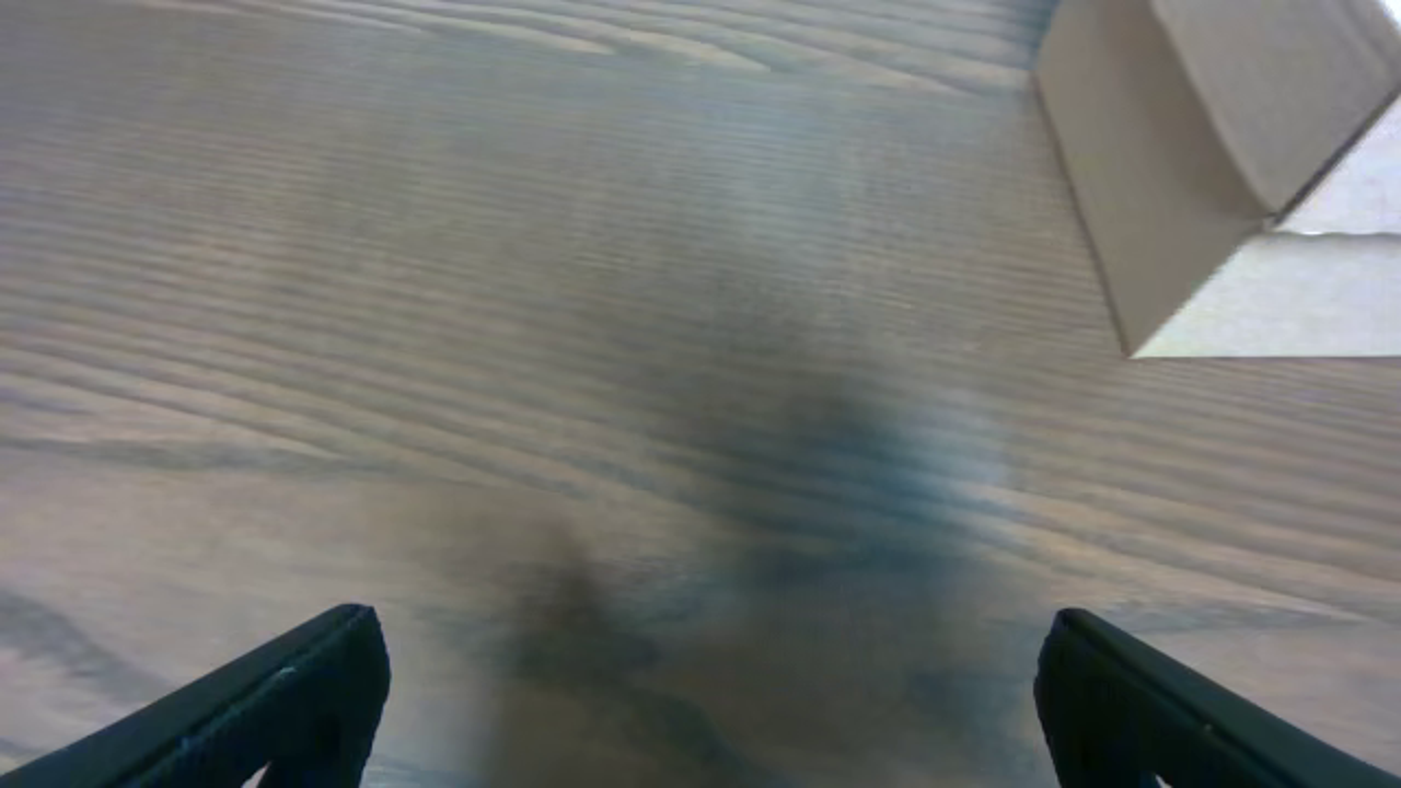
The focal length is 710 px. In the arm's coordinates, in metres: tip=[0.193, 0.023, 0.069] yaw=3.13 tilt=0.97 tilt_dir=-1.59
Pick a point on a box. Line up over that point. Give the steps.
Box: pixel (1222, 108)
Spot straight below the gripper: (699, 709)
Offset right in the image ≈ 0.123 m
Offset up in the image ≈ 0.124 m
Image right, in the arm's axes = (cos(yaw), sin(yaw)) = (cos(3.13), sin(3.13)) = (-1.000, 0.012)
Image up, in the arm's axes = (-sin(yaw), cos(yaw)) = (-0.012, -1.000)
Move = offset right × image right + offset up × image up = 0.123 × (-1.000, 0.012) + 0.124 × (-0.012, -1.000) = (-0.124, -0.123) m
Target = tip + move = (0.193, 0.023) + (-0.124, -0.123) = (0.069, -0.100) m
Distance to move = √((-0.124)² + (-0.123)²) = 0.175 m
Lined up to begin with (within 0.02 m)? 0.175 ≥ 0.02, so no
